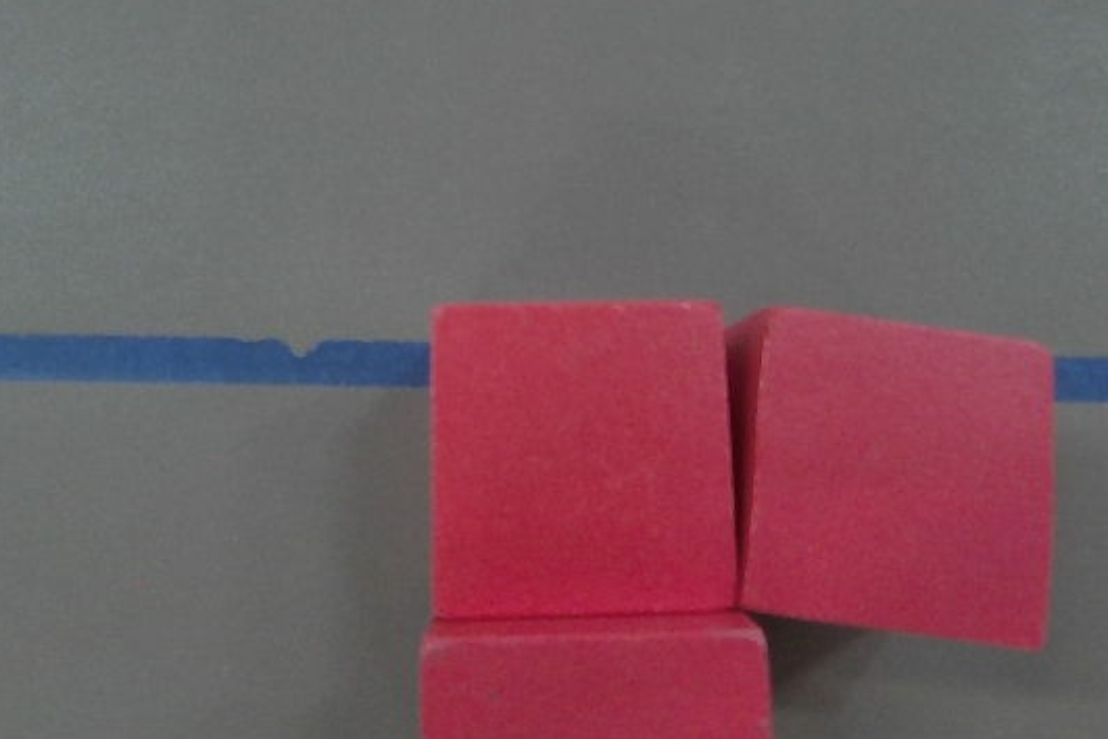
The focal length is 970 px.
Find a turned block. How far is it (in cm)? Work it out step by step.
Pixel: (894, 474)
Edges: (734, 455), (1054, 498)
Span in pixels = √((1054 - 734)² + (498 - 455)²) = 323 px
True span ≈ 5.4 cm
Distance from the camera = focal length · true span / span in pixels = 970 · 5.4 / 323 = 16.2 cm
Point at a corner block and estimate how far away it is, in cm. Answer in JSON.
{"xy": [581, 451], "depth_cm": 16.1}
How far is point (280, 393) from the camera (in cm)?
20.6
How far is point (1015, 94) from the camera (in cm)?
22.6
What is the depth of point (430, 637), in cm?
15.8
